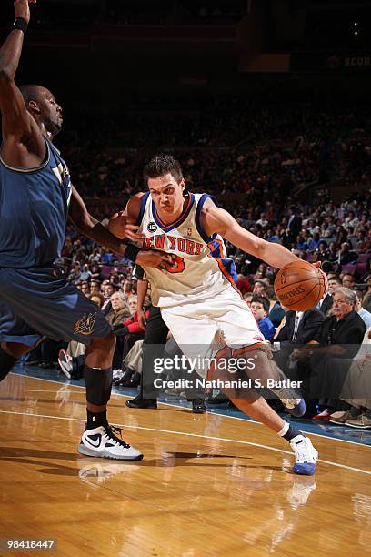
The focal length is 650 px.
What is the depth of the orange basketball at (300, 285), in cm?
374.0
